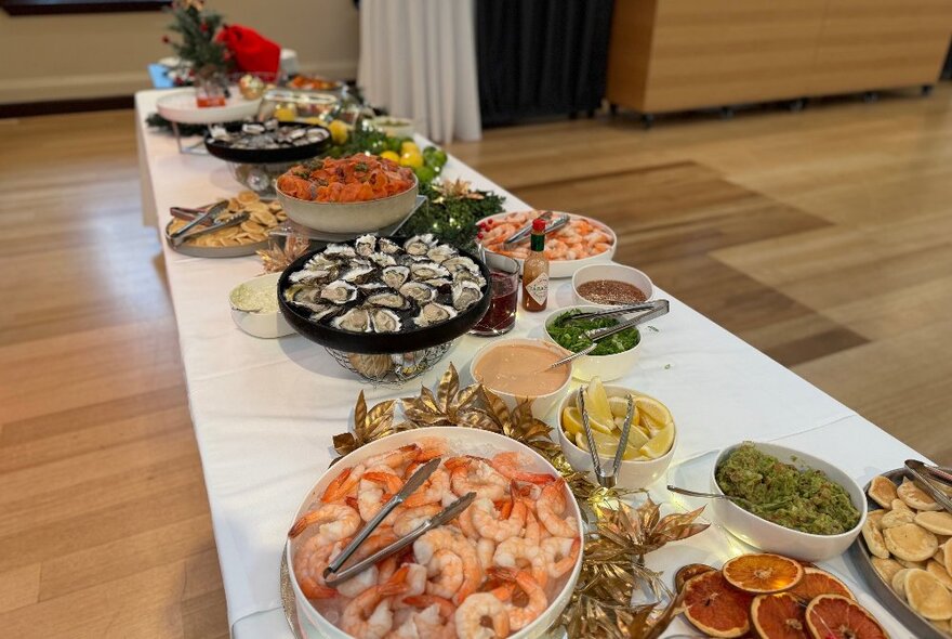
**Question:** What's larger, the bowl of pink shrimp at pixel x=557, y=243 or the black bowl of oysters at pixel x=384, y=295?
**Answer:** black bowl of oysters

**Question:** I wonder which is bigger, the white plate at pixel x=571, y=264 or the white serving bowl at pixel x=777, y=532.
**Answer:** white plate

**Question:** Please estimate the real-world length of the black serving platter at pixel x=382, y=339, taking its longest visible dimension. [cm] A rough figure will do.
**Answer:** 26

**Question:** Which object has the greater depth, the black serving platter at pixel x=382, y=339 or the white plate at pixel x=571, y=264?
**Answer:** white plate

**Question:** How much distance separates the camera from the white serving bowl at pixel x=777, y=532 (cm)? A rough figure will do.
**Answer:** 98

**Question:** I want the one farther from the camera, the stainless steel tongs at pixel x=400, y=543 or the bowl of pink shrimp at pixel x=557, y=243.
**Answer:** bowl of pink shrimp

